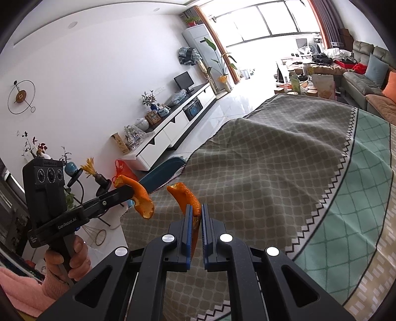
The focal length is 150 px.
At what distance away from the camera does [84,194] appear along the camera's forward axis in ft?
4.422

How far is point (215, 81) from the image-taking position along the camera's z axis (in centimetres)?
279.6

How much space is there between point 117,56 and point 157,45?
861 mm

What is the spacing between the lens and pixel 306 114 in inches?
8.40

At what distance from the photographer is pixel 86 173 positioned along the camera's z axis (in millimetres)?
1362

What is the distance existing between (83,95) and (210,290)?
2.034 metres

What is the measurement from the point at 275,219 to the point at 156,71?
2601 millimetres

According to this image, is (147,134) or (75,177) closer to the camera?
(75,177)

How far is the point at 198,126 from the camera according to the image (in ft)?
7.172

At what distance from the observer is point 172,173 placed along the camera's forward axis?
0.453 m

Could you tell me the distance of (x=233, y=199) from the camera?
17.5 cm

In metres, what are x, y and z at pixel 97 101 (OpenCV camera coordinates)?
(-1.185, -0.834, 1.428)

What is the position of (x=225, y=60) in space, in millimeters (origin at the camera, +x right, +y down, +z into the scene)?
(662, -2434, 2677)

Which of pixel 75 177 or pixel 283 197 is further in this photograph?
pixel 75 177

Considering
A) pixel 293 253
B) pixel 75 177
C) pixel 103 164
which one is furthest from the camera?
pixel 103 164

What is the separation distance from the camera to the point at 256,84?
2583 mm

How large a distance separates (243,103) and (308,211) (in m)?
2.412
